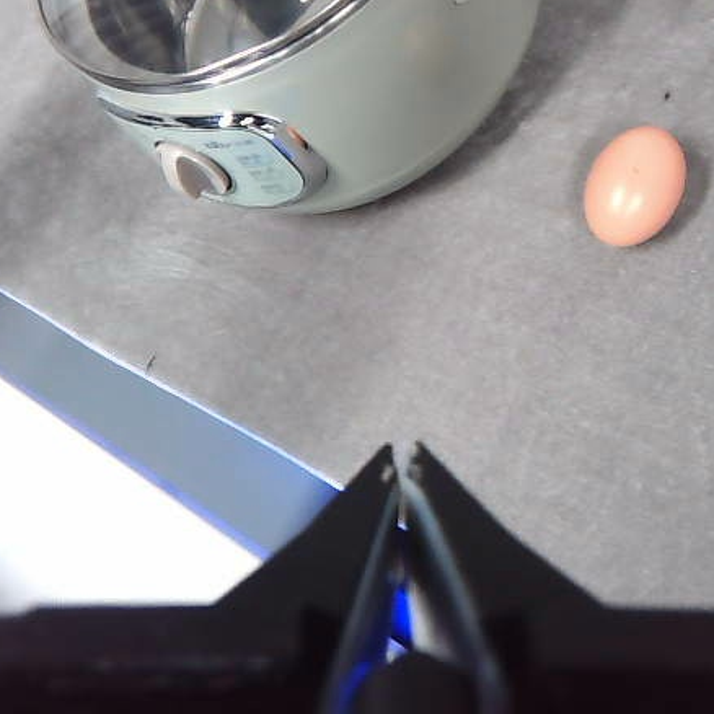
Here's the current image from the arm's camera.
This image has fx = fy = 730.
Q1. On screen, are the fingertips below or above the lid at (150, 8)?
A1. below

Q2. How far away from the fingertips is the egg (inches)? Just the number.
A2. 9.7

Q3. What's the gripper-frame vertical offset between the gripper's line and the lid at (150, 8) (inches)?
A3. up 3.4

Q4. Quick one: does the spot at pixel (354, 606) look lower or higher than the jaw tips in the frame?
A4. lower

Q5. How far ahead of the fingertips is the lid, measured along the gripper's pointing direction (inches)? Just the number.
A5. 14.1

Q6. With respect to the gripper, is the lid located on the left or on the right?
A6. left

